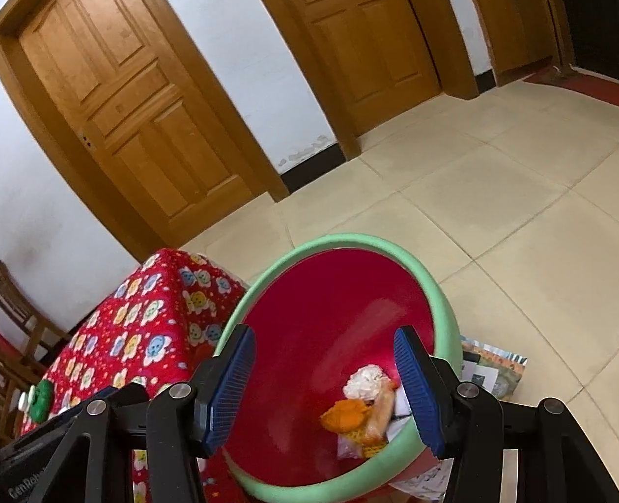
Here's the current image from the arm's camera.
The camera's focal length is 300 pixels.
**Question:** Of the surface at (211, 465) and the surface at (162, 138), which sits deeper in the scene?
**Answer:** surface at (162, 138)

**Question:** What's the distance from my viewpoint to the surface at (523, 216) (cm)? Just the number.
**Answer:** 81.3

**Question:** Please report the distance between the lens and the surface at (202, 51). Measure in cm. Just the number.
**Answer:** 109.7

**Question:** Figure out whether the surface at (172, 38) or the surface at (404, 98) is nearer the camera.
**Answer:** surface at (172, 38)

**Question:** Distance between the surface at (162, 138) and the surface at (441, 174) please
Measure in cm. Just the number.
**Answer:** 143.4

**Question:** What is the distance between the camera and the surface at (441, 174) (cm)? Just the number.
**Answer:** 115.8

